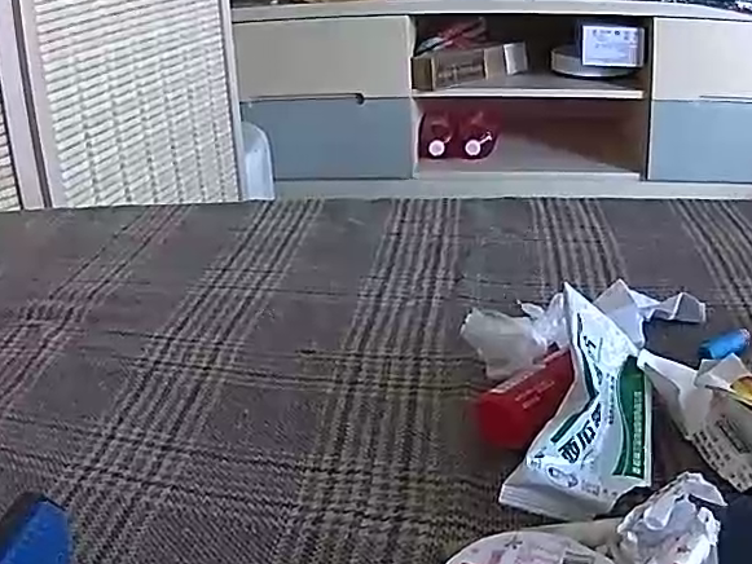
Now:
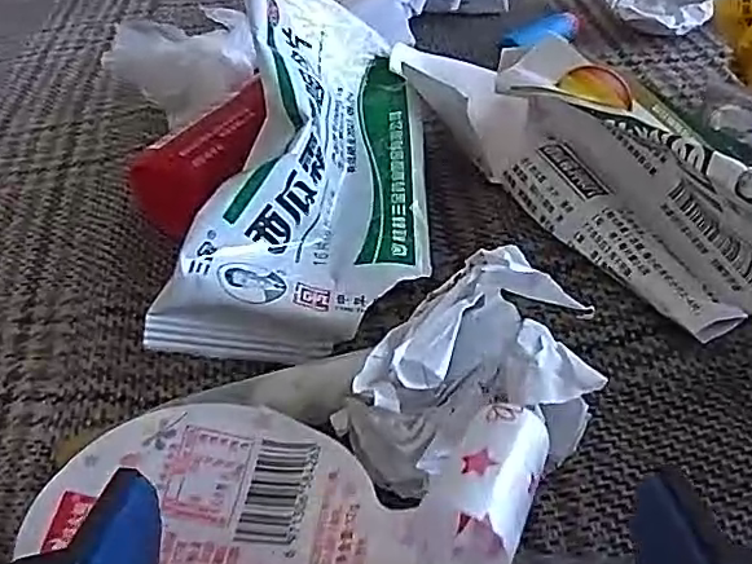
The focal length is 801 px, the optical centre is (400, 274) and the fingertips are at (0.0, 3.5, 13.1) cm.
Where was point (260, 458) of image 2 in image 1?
[565, 559]
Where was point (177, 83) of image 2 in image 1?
[504, 351]
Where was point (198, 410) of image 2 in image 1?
[532, 535]
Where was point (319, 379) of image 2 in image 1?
[590, 529]
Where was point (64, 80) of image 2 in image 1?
[400, 323]
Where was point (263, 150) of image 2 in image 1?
[569, 407]
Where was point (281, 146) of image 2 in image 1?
[581, 407]
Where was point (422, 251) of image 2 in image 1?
[647, 472]
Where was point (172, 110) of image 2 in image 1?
[493, 364]
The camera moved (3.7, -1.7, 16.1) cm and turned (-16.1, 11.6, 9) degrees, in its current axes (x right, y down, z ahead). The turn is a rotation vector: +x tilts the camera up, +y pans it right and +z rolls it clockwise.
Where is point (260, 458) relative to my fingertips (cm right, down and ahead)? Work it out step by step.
In image 1: (565, 559)
Lens distortion: too large to triangulate
Estimated depth ≈ 14.2 cm
Right of the camera ≈ -2.6 cm
Down from the camera ≈ 3.4 cm
From the fingertips = (right, down, depth) - fingertips = (-2.6, 3.4, 14.2) - (0.0, 3.5, 13.1) = (-2.6, -0.1, 1.1) cm
Would closing now pinch that exact spot? maybe
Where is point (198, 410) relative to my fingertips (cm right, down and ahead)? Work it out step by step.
In image 1: (532, 535)
Lens distortion: too large to triangulate
Estimated depth ≈ 15.1 cm
Right of the camera ≈ -3.9 cm
Down from the camera ≈ 2.7 cm
From the fingertips = (right, down, depth) - fingertips = (-3.9, 2.7, 15.1) - (0.0, 3.5, 13.1) = (-3.9, -0.8, 2.0) cm
Would closing now pinch that exact spot? no
